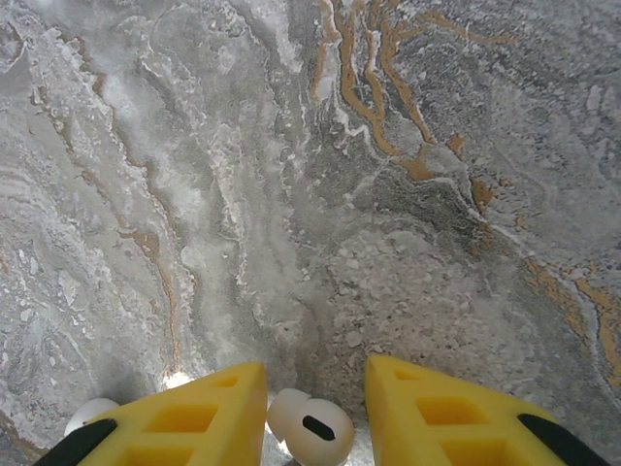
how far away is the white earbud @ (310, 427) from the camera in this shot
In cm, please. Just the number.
8.7

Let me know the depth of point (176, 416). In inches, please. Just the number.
2.8

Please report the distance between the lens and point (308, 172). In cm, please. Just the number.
9.8

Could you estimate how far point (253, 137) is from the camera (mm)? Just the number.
102

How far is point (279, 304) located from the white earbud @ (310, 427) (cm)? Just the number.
3.1

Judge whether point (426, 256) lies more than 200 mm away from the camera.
no

